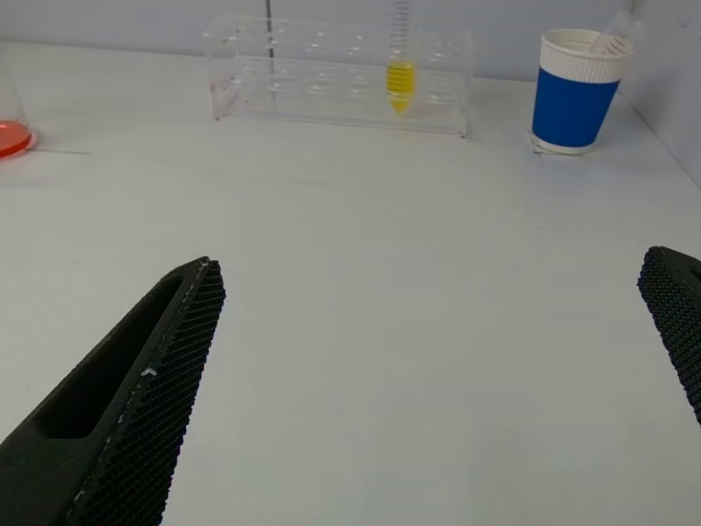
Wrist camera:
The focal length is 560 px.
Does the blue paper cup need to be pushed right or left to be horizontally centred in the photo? left
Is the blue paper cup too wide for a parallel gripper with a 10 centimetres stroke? No.
